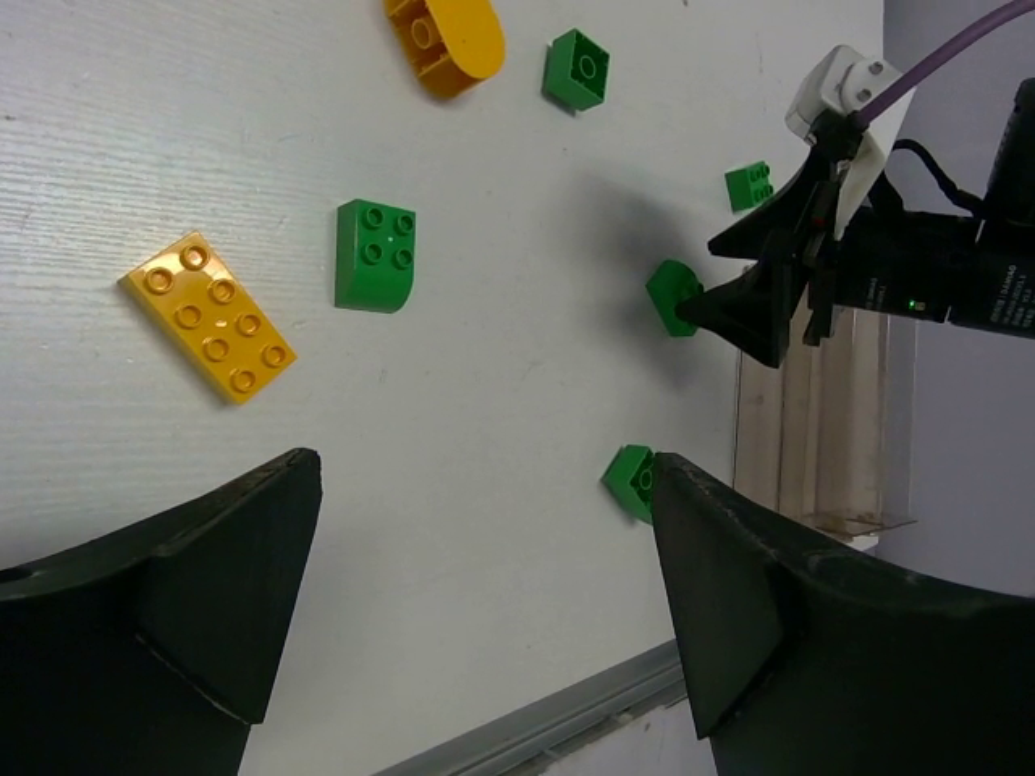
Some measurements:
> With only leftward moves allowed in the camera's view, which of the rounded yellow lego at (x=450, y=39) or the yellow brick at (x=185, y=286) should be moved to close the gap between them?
The rounded yellow lego.
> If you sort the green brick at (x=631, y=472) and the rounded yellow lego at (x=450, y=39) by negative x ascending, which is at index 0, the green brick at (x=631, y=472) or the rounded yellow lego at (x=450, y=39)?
The green brick.
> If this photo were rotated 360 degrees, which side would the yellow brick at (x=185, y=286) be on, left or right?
Left.
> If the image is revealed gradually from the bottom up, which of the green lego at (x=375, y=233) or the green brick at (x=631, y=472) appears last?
The green lego.
